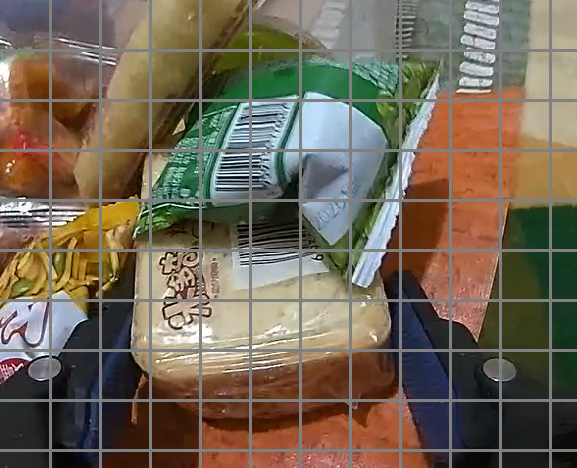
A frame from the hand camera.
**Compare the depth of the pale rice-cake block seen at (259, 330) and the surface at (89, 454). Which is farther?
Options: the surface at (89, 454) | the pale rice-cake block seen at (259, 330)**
the pale rice-cake block seen at (259, 330)

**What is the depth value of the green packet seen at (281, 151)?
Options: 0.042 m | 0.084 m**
0.084 m

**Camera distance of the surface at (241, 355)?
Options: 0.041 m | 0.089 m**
0.089 m

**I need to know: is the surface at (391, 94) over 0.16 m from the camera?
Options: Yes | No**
No

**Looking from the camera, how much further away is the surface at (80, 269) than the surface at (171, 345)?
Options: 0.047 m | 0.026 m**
0.026 m

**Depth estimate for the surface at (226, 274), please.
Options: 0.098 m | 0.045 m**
0.098 m

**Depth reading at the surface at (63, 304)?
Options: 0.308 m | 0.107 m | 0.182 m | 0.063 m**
0.107 m

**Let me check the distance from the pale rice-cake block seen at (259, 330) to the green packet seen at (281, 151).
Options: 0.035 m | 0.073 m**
0.035 m

